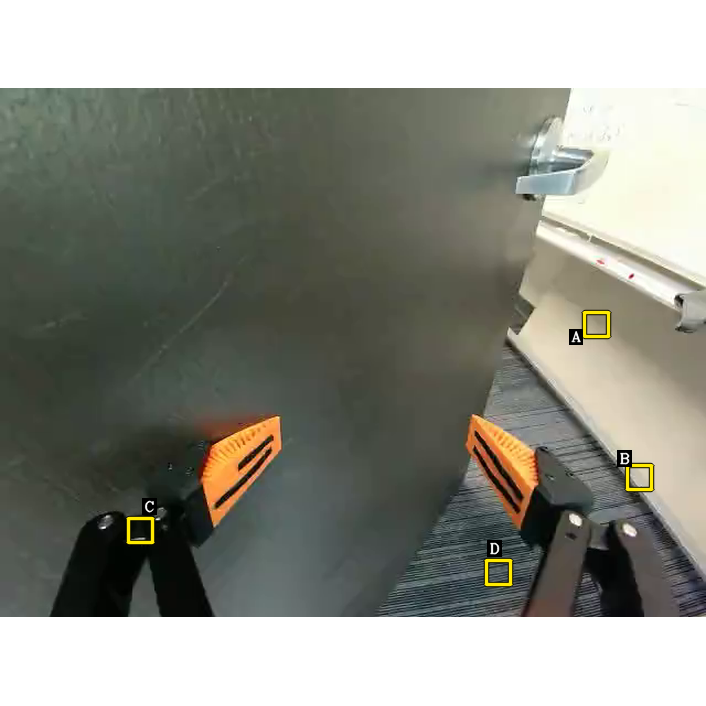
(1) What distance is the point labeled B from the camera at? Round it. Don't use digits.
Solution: Ninety centimetres
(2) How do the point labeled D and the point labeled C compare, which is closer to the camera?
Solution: The point labeled C
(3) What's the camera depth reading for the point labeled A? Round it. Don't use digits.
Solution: One hundred three centimetres
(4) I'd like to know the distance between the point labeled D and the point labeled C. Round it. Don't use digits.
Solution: One hundred four centimetres
